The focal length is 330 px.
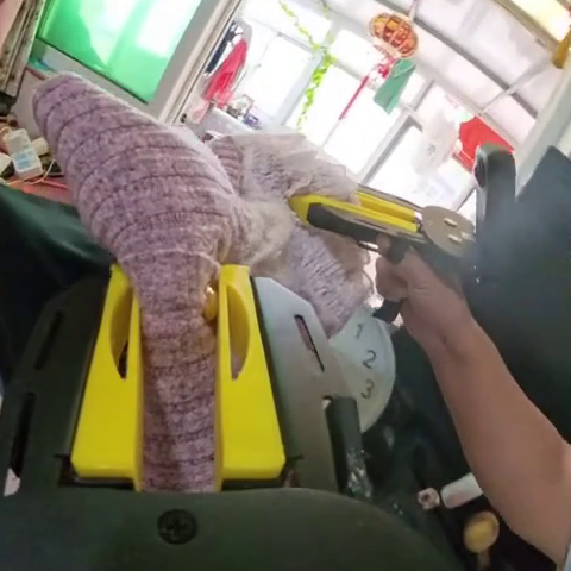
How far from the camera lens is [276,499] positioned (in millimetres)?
54

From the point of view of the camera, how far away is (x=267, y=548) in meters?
0.05

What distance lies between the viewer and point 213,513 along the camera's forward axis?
1.91 inches

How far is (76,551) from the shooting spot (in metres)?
0.04

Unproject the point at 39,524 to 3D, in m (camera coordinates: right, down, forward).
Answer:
(-0.037, 0.041, 0.037)

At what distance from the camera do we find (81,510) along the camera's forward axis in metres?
0.04

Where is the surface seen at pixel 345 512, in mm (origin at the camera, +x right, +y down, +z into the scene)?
(13, 40, 54)

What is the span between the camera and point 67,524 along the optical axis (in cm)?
3.9

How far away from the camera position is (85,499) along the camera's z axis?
0.142ft

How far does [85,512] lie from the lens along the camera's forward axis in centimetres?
4.1

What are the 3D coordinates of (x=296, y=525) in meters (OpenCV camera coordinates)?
(0.005, 0.041, 0.050)

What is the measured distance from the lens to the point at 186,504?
48 millimetres
